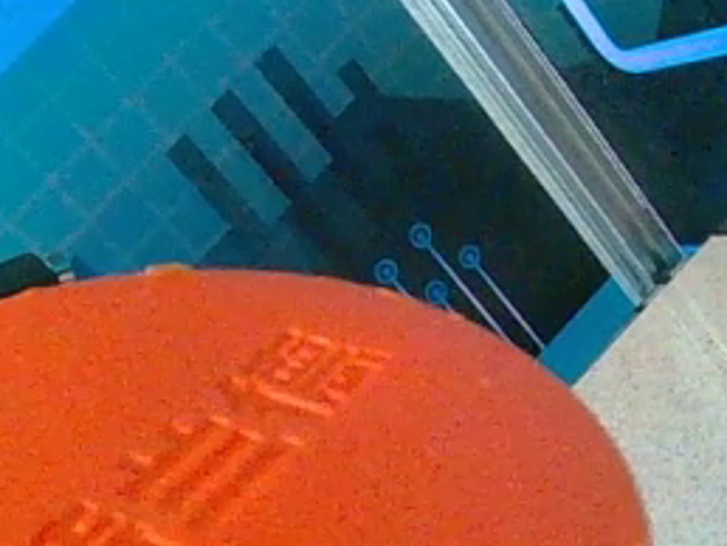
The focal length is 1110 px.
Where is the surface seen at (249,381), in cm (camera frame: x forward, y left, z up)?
(7.0, 0.7, -0.7)

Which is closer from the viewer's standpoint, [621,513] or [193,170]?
[621,513]

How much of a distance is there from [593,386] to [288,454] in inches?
28.51

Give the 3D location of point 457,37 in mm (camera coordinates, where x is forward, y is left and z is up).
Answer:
(803, -61, 158)

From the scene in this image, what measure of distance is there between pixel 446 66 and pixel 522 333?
20.4cm

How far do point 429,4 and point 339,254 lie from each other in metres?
0.178

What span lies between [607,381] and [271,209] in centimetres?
25.3

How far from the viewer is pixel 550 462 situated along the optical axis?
63 millimetres

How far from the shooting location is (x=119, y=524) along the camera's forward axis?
0.190 ft

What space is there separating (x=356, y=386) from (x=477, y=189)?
776 millimetres

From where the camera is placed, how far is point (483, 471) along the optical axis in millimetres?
62

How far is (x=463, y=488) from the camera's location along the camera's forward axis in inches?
2.40

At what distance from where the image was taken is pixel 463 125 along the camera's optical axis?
2.723 ft

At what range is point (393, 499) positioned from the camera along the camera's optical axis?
0.197ft

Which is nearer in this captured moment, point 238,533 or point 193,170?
point 238,533

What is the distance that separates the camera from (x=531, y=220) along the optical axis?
85.9 cm

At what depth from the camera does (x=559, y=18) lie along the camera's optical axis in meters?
0.775

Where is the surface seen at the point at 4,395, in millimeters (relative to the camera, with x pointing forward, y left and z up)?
(69, 23, -8)

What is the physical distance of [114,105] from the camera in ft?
2.363

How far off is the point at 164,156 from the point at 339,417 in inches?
27.04
